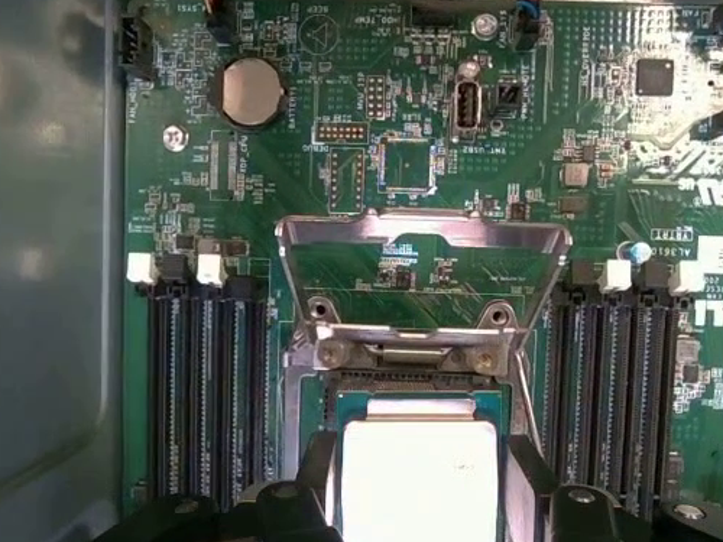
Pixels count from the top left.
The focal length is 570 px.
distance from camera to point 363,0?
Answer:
roughly 6.9 in
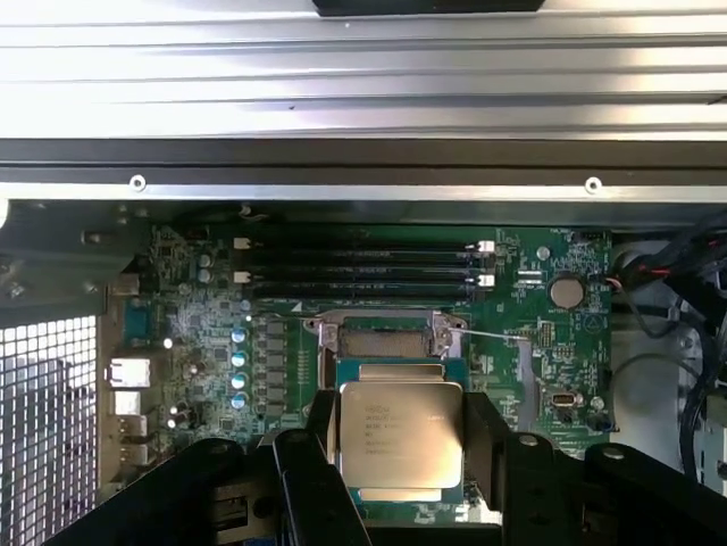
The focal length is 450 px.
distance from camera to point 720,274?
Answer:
roughly 10.6 in
